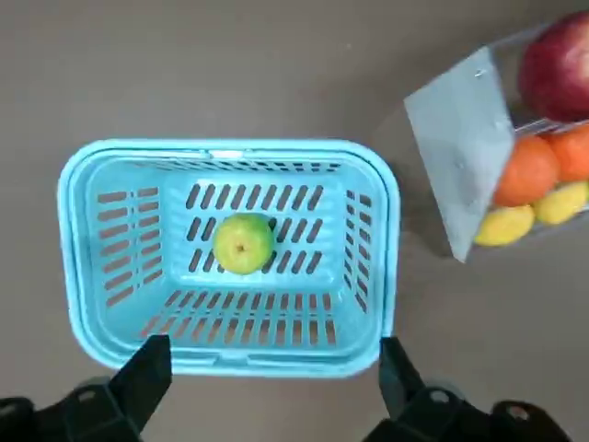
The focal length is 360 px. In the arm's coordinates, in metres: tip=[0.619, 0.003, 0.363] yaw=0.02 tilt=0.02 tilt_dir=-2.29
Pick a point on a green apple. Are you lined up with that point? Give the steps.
Green apple: pixel (244, 238)
Where the gripper would land: (297, 226)
Gap right in the image ~ -0.066 m
Gap up in the image ~ -0.006 m
Image right, in the arm's axes = (cos(yaw), sin(yaw)) = (cos(0.02), sin(0.02)) = (1.000, 0.020)
Image up, in the arm's axes = (-sin(yaw), cos(yaw)) = (-0.020, 1.000)
Move = gap right * image right + gap up * image up = -0.066 * (1.000, 0.020) + (-0.006) * (-0.020, 1.000) = (-0.066, -0.007) m
Target = tip + move = (0.619, 0.003) + (-0.066, -0.007) = (0.553, -0.004) m
Length of the move = sqrt((-0.066)**2 + (-0.007)**2) = 0.066 m
Lined up (within 0.02 m)? 0.066 >= 0.02, so no
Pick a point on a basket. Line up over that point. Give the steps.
Basket: pixel (142, 203)
Where the gripper would land: (297, 226)
Gap right in the image ~ -0.198 m
Gap up in the image ~ 0.039 m
Image right, in the arm's axes = (cos(yaw), sin(yaw)) = (cos(0.02), sin(0.02)) = (1.000, 0.020)
Image up, in the arm's axes = (-sin(yaw), cos(yaw)) = (-0.020, 1.000)
Move = gap right * image right + gap up * image up = -0.198 * (1.000, 0.020) + 0.039 * (-0.020, 1.000) = (-0.199, 0.035) m
Target = tip + move = (0.619, 0.003) + (-0.199, 0.035) = (0.420, 0.038) m
Length of the move = sqrt((-0.199)**2 + 0.035**2) = 0.202 m
Lined up already (within 0.02 m)? 0.202 >= 0.02, so no
